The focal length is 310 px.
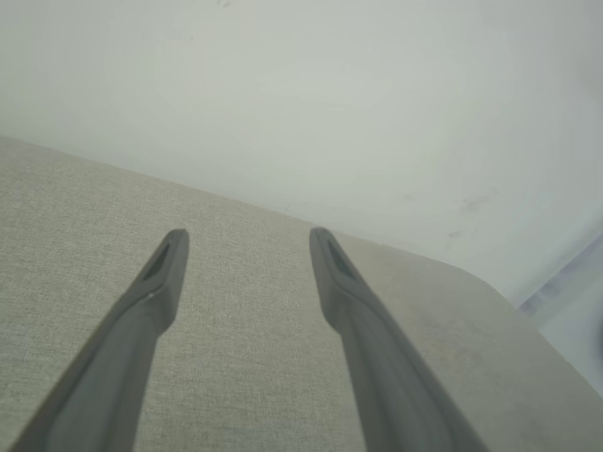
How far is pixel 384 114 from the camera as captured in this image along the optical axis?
2.070 feet

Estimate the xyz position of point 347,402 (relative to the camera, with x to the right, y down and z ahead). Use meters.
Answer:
(0.037, 0.145, 0.261)

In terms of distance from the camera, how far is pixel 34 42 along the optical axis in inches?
15.95

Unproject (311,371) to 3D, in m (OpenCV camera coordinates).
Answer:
(0.007, 0.124, 0.266)

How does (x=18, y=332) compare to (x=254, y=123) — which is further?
(x=254, y=123)

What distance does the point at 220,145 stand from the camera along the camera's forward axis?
0.574m

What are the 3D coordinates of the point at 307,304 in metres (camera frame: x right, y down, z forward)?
(0.005, 0.084, 0.332)

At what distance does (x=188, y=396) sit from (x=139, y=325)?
0.165m

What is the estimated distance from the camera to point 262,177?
63.6 cm

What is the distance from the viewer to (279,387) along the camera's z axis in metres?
0.240

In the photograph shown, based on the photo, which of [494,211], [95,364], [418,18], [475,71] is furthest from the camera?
[494,211]

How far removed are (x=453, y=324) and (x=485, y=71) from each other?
507 millimetres

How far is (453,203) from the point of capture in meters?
0.808

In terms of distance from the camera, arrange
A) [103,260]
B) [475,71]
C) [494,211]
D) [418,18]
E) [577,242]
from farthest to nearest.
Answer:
[577,242]
[494,211]
[475,71]
[418,18]
[103,260]

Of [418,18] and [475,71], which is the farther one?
[475,71]

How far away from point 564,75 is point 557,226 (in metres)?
0.458

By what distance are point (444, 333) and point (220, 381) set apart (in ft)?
1.022

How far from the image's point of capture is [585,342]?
3.620 feet

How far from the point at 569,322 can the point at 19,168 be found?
1511 millimetres

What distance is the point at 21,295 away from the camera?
19.0cm

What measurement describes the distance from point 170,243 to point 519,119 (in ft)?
2.791

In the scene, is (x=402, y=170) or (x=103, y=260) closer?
(x=103, y=260)

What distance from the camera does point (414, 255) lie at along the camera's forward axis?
0.619m
